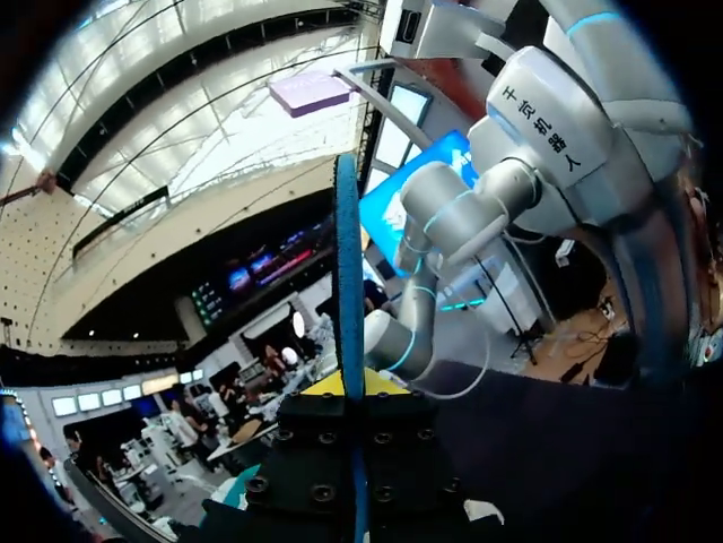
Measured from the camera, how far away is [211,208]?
15.138 feet

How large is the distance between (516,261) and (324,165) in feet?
17.59

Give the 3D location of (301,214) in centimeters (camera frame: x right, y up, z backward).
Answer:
(-157.2, 167.3, -613.3)

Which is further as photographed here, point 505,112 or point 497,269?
point 497,269

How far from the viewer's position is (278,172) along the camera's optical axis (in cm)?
514.9

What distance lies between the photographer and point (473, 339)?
264.9 cm

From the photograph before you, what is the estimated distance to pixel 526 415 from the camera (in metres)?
0.36

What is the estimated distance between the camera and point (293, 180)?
5.41 m

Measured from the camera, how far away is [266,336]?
5.55m

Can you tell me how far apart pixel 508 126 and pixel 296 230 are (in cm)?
620.3

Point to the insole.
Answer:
(349, 260)

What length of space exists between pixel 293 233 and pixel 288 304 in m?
1.87

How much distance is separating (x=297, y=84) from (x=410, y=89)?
136.3 cm

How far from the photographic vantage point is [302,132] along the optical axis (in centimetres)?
441.5

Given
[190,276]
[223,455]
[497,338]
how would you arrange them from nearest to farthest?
1. [223,455]
2. [497,338]
3. [190,276]

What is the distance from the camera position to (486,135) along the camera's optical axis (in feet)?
1.45

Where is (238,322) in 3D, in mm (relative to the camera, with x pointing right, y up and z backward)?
(-3138, -1196, -5582)

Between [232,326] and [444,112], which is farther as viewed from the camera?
[232,326]
